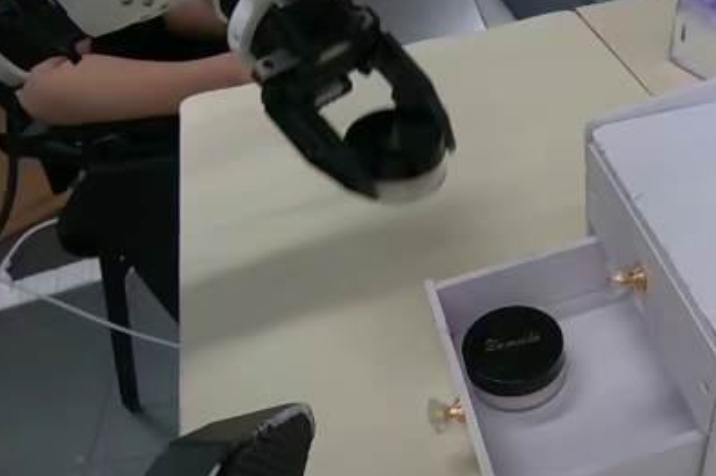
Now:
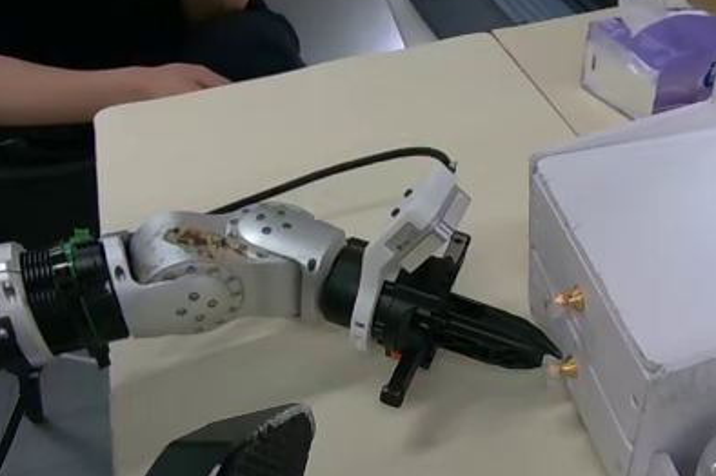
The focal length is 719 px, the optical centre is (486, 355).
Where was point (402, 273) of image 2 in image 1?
moved
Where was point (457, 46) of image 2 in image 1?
[538, 24]
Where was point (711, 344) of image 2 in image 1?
out of view
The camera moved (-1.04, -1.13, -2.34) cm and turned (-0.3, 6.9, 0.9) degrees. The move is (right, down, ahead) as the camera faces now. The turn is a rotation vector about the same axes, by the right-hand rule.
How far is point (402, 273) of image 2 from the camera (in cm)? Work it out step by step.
Same point in image 1: it moved, so can't triangulate
Depth by eye: about 38.9 cm
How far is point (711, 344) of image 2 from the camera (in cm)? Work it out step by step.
Same point in image 1: out of view, so can't triangulate
Depth by eye: about 29.0 cm
